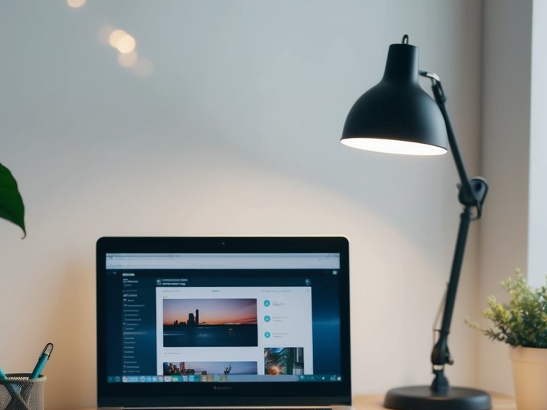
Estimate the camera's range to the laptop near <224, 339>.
172 cm
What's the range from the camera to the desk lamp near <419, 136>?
166 cm
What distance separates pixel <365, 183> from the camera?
194 cm
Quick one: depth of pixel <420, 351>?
199 cm
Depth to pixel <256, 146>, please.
187 cm
